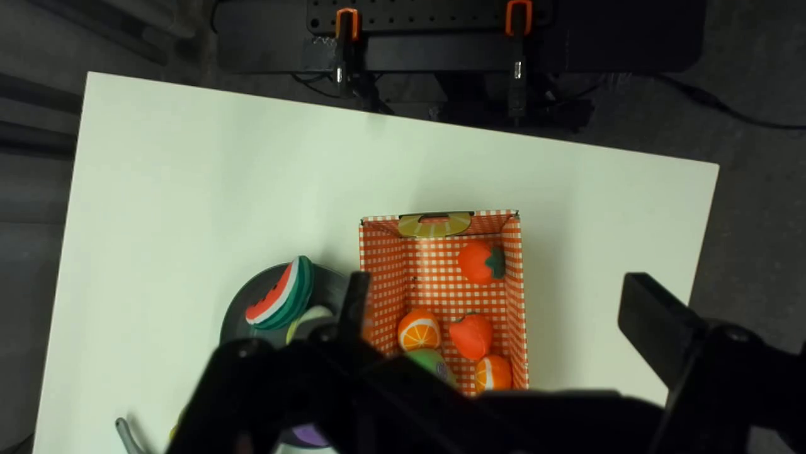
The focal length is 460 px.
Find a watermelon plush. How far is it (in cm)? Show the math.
Position in the image: (278, 309)
Edge pixels: (258, 328), (313, 270)
Span in pixels = √((313 - 258)² + (328 - 270)²) = 80 px
Physical span ≈ 10.5 cm
Depth = focal length × physical span / span in pixels = 460 × 10.5 / 80 = 60.4 cm
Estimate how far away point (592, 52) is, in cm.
53.7
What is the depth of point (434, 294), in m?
0.61
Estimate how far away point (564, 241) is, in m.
0.58
